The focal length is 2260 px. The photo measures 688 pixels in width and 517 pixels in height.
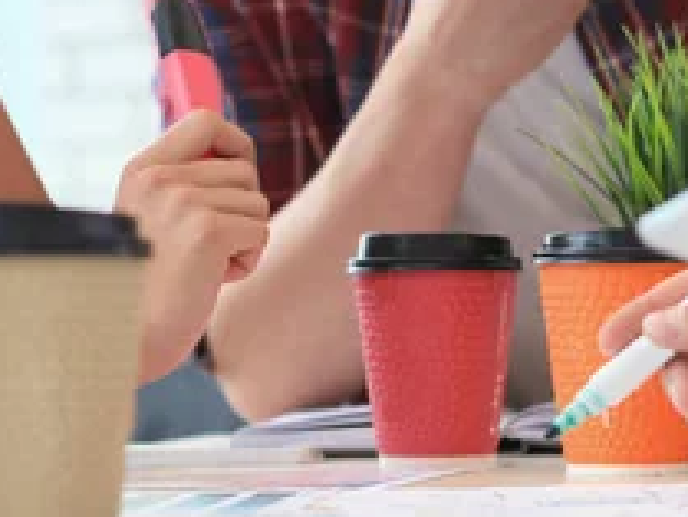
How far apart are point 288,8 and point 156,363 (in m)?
0.82

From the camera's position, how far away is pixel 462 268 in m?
1.31

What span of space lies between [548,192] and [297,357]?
0.32 metres

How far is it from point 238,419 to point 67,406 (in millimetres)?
1283

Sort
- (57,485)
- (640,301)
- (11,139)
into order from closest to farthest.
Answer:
(57,485)
(640,301)
(11,139)

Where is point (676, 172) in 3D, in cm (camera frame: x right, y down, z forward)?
(19, -5, 128)

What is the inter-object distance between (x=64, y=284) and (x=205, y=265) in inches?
24.7

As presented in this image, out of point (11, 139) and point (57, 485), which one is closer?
point (57, 485)

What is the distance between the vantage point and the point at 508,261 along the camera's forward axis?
1317 millimetres

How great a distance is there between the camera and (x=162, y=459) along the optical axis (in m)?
1.39

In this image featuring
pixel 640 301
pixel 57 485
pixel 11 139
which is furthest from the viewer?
pixel 11 139

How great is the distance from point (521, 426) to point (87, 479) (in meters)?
0.72

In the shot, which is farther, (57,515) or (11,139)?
(11,139)

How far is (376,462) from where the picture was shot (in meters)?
1.33

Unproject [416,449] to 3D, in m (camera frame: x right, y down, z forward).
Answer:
(0.04, 0.11, 1.34)

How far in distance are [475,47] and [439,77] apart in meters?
0.04

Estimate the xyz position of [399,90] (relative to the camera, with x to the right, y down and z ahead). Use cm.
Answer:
(5, -14, 183)

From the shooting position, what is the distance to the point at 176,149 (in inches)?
53.9

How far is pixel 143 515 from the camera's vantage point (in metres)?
0.91

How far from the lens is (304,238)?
1.81 metres

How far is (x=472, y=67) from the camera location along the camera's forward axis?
6.04 feet

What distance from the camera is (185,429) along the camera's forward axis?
214 cm
